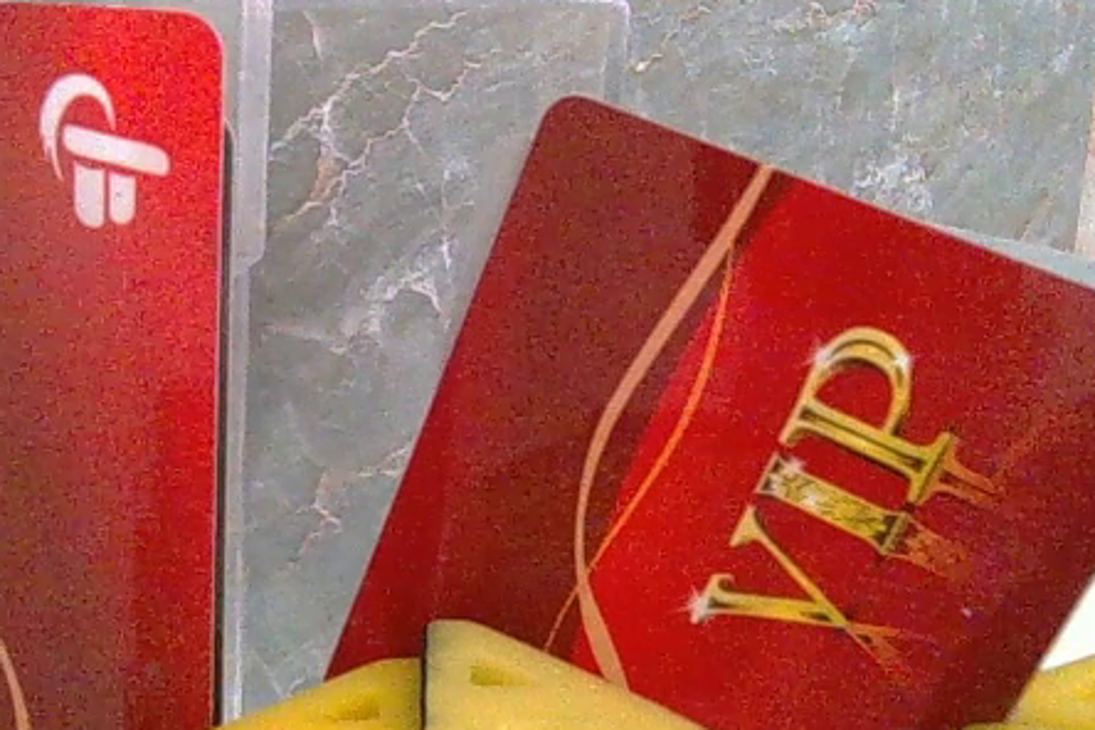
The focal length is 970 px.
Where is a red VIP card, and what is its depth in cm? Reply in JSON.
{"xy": [780, 455], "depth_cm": 8.1}
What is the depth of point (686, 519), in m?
0.084
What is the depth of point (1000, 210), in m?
0.332
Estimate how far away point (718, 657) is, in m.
0.084
